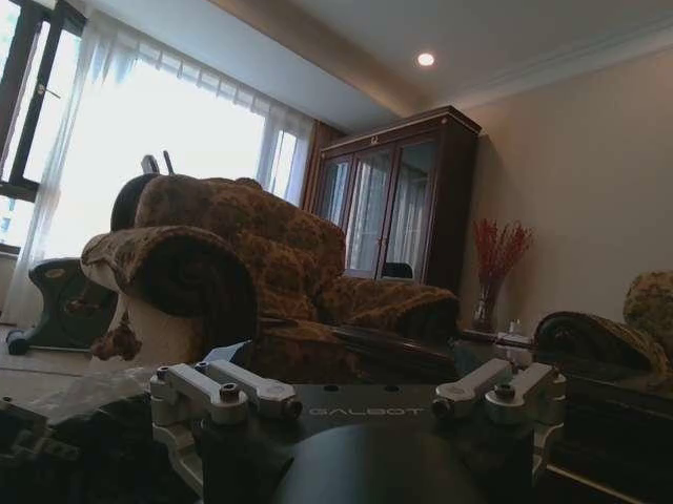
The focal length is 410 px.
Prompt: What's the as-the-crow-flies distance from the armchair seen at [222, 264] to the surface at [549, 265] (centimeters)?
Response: 226.0 cm

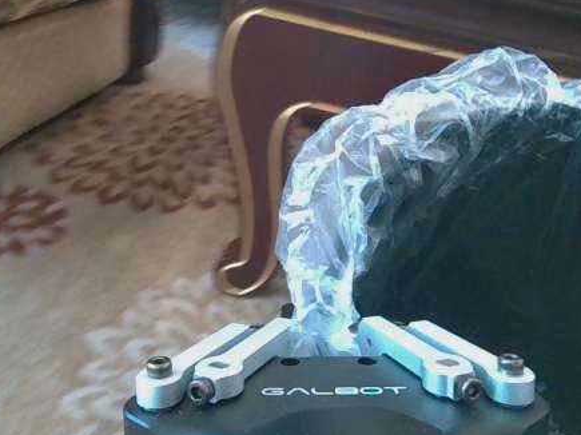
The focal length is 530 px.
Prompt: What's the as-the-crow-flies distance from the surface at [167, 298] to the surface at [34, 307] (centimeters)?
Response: 17.2 cm

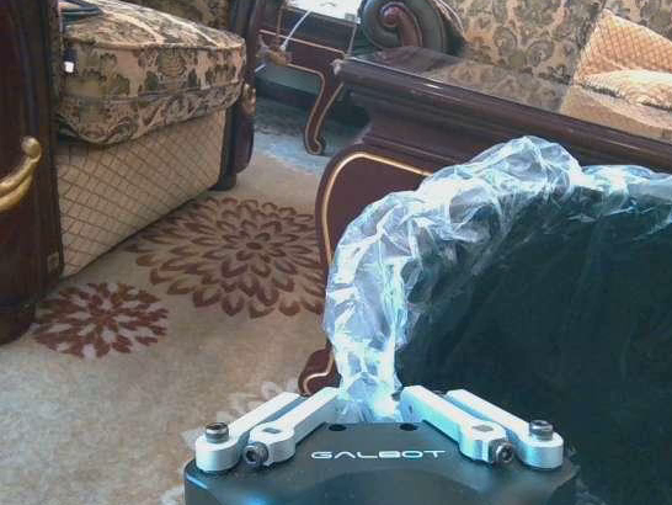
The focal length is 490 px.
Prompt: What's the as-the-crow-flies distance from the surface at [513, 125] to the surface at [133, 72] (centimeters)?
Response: 57.1 cm

